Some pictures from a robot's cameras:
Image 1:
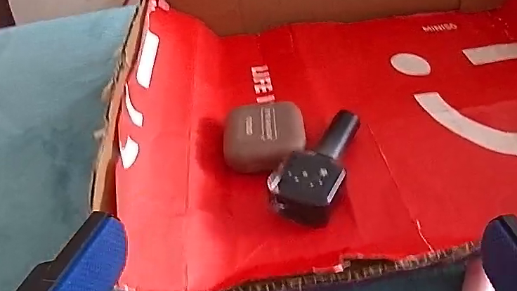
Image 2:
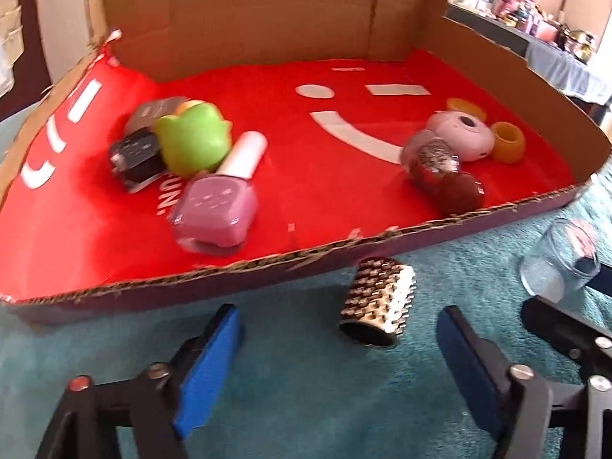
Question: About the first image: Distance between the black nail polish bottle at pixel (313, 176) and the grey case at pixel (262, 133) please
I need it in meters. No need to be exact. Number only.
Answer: 0.04

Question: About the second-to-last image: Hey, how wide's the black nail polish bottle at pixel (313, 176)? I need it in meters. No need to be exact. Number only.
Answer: 0.03

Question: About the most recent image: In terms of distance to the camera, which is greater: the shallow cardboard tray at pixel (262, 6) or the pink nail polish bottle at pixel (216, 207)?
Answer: shallow cardboard tray

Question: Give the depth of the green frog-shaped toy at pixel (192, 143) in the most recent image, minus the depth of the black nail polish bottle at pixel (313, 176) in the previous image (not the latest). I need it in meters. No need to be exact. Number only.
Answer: -0.08

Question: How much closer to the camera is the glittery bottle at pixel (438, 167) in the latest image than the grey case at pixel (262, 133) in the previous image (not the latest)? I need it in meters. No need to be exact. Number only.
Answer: 0.09

